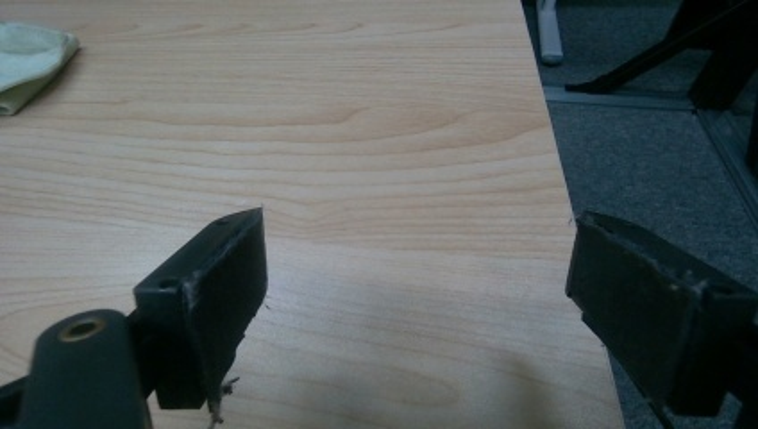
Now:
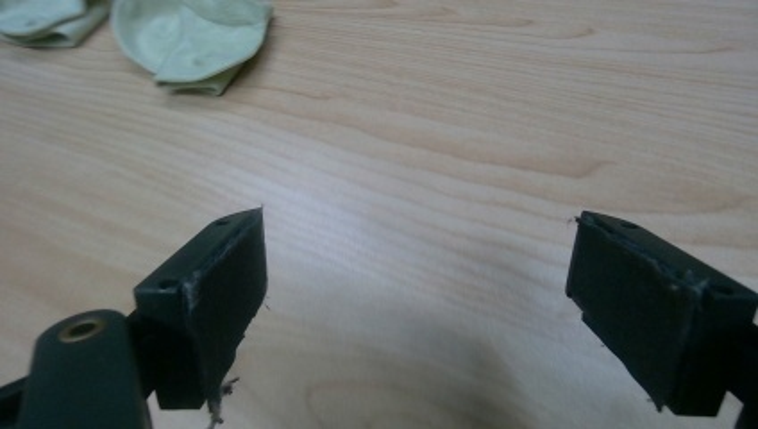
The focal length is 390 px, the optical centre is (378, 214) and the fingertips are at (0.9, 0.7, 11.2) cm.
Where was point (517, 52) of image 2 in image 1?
[300, 46]
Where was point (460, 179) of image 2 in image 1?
[239, 141]
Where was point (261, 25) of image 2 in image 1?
[58, 50]
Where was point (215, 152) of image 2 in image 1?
[5, 161]
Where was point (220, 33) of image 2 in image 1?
[16, 61]
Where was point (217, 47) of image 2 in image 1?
[10, 72]
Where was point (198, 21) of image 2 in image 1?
out of view
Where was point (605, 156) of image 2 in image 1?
[362, 105]
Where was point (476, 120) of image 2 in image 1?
[258, 98]
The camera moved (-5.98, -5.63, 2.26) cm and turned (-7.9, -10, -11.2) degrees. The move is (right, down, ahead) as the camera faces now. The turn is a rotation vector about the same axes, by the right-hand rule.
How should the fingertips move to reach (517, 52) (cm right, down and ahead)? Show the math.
Match in image 1: (300, 46)
Lens distortion: small
Without the rotation = (300, 46) rotated by (7.9, 10, 11.2) degrees = (407, -26)
Disparity in x = 407 - 517 = -110 px
Pixels from centre = 407 - 378 = 29 px
Depth = (focal length · move right - pixels from centre · move ahead) / disparity = (390 · (-5.98) - 29 · 2.26) / (-110) = (-2332.2 - 65.54) / (-110) = -2397.74 / (-110) = 21.8 cm
Right of the camera = (x - centre x) · depth / focal length = (517 - 378) · 21.8 / 390 = 7.8 cm
Down from the camera = (y - centre y) · depth / focal length = (52 - 214) · 21.8 / 390 = -9.1 cm
Offset = (right, down, depth) - fingertips = (7.8, -9.1, 21.8) - (0.9, 0.7, 11.2) = (6.9, -9.8, 10.6) cm
Between the fingers? no
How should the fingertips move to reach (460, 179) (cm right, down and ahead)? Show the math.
Match in image 1: (239, 141)
Lens distortion: small
Without the rotation = (239, 141) rotated by (7.9, 10, 11.2) degrees = (329, 69)
Disparity in x = 329 - 460 = -131 px
Pixels from centre = 329 - 378 = -49 px
Depth = (focal length · move right - pixels from centre · move ahead) / disparity = (390 · (-5.98) - (-49) · 2.26) / (-131) = (-2332.2 - (-110.74)) / (-131) = -2221.46 / (-131) = 17.0 cm
Right of the camera = (x - centre x) · depth / focal length = (460 - 378) · 17.0 / 390 = 3.6 cm
Down from the camera = (y - centre y) · depth / focal length = (179 - 214) · 17.0 / 390 = -1.5 cm
Offset = (right, down, depth) - fingertips = (3.6, -1.5, 17.0) - (0.9, 0.7, 11.2) = (2.7, -2.2, 5.8) cm
Between the fingers? no
